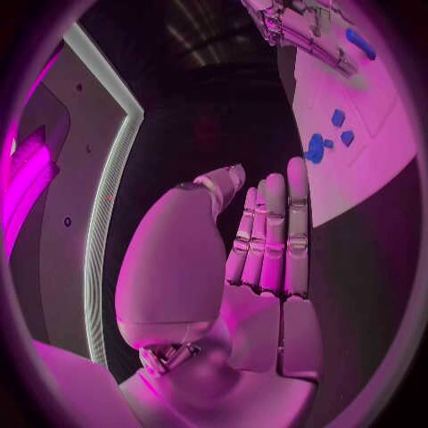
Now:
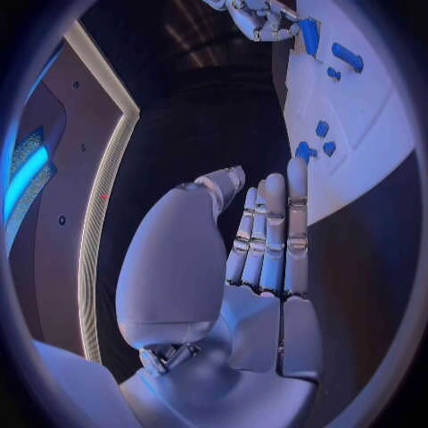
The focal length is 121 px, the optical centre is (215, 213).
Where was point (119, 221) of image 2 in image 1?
[124, 222]
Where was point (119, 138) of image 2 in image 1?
[124, 140]
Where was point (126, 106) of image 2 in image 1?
[129, 107]
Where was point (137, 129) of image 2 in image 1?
[142, 130]
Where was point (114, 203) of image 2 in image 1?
[120, 204]
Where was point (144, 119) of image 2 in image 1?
[148, 119]
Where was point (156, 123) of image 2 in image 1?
[161, 123]
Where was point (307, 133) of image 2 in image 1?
[320, 124]
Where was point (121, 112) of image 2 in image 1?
[125, 113]
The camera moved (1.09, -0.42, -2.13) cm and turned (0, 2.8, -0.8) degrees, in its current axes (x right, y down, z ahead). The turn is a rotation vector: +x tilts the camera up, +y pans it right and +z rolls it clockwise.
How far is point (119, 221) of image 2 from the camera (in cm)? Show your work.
Match in image 1: (124, 222)
Lens distortion: too large to triangulate
Estimated depth ≈ 109.8 cm
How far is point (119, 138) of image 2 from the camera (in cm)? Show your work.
Match in image 1: (124, 140)
Lens distortion: too large to triangulate
Estimated depth ≈ 127.0 cm
